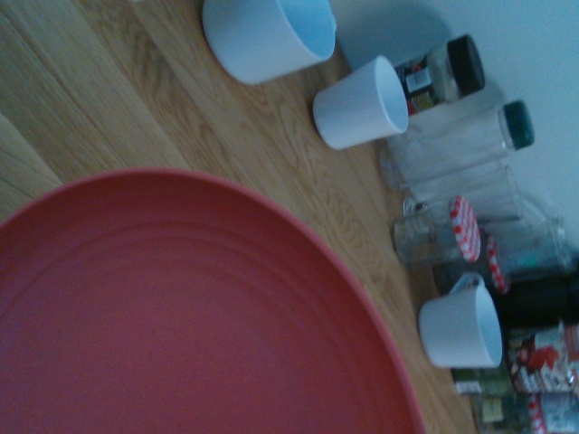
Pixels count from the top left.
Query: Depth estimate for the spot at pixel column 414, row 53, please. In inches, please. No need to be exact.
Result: 31 inches
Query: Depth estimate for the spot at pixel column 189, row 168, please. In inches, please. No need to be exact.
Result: 17 inches
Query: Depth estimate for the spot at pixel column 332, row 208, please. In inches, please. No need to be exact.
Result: 25 inches
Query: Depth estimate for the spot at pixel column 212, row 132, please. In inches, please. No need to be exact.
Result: 19 inches
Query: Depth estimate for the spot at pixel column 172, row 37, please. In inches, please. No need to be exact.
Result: 18 inches
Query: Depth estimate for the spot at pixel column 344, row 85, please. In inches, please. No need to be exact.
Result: 24 inches
